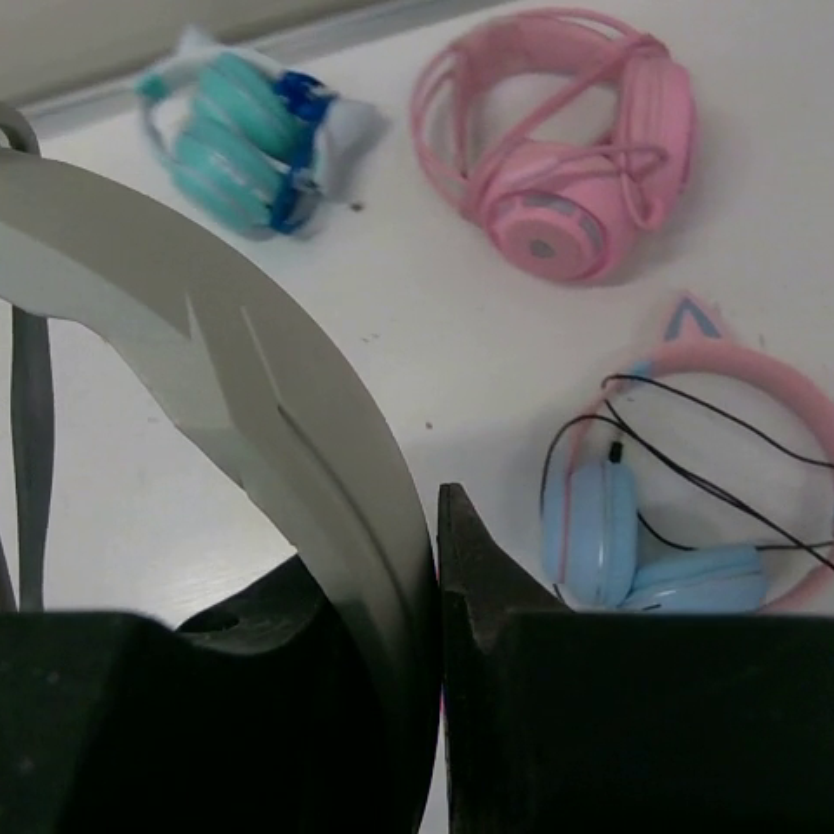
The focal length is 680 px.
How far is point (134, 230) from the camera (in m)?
0.085
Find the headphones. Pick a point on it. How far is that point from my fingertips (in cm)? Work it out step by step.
Where the fingertips would meet: pixel (413, 499), depth ≈ 14.9 cm
Headphones: pixel (562, 209), depth ≈ 41.5 cm
Ahead = object depth - fingertip depth = 41.5 - 14.9 = 26.6 cm
Right of the fingertips ≈ 8.0 cm
Down from the fingertips ≈ -14.3 cm
Distance = √(ahead² + right² + down²) = √(26.6² + 8.0² + (-14.3)²) = 31.2 cm
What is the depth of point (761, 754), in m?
0.030
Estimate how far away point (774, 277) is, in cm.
47.7
